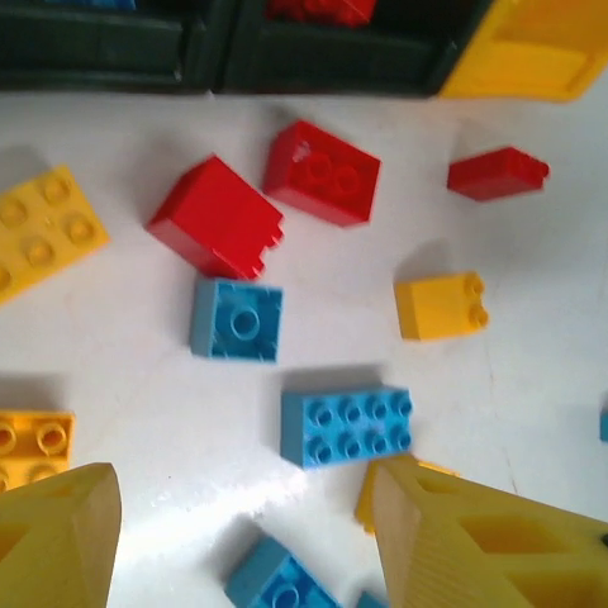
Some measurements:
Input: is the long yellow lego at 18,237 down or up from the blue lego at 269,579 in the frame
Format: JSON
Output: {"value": "up"}
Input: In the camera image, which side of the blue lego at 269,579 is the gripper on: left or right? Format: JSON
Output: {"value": "left"}
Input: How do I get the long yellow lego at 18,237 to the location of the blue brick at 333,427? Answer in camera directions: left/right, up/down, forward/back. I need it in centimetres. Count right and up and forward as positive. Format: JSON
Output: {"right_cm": 11.7, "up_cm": -7.8, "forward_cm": 5.9}
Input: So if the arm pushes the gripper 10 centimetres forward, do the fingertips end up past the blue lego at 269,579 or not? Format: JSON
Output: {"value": true}
